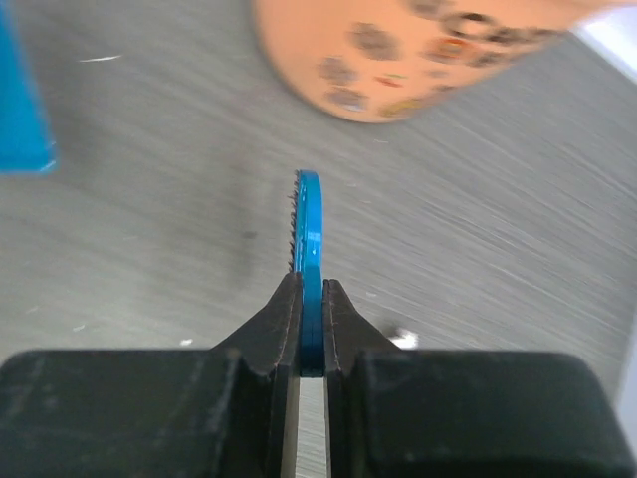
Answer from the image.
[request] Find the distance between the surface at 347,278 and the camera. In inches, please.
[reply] 14.6 inches
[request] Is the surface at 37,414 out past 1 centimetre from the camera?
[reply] yes
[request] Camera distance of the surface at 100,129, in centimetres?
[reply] 30.7 centimetres
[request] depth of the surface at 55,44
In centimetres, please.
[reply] 30.0 centimetres
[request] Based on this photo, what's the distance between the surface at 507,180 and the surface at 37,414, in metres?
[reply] 0.476 metres
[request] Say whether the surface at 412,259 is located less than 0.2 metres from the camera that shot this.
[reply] no
